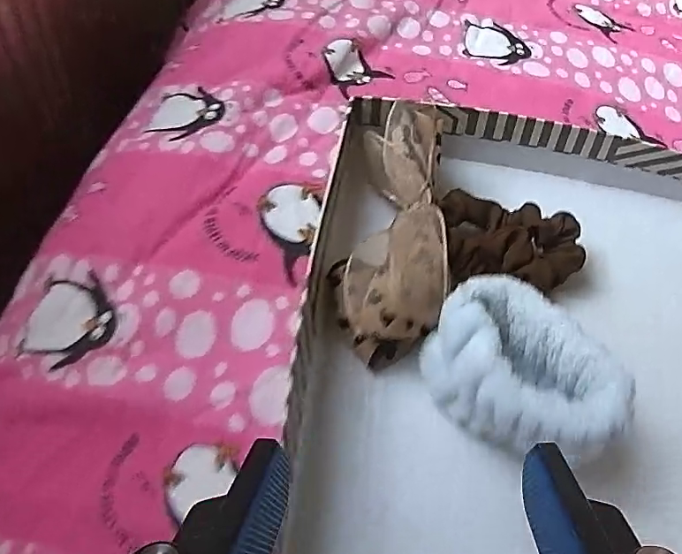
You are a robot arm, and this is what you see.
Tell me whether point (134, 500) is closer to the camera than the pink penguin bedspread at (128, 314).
yes

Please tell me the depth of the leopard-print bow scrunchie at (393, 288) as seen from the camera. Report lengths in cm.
20.3 cm

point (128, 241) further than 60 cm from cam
no

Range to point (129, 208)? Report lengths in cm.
26.8 cm

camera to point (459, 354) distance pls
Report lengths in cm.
18.5 cm

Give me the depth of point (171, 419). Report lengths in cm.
20.9 cm

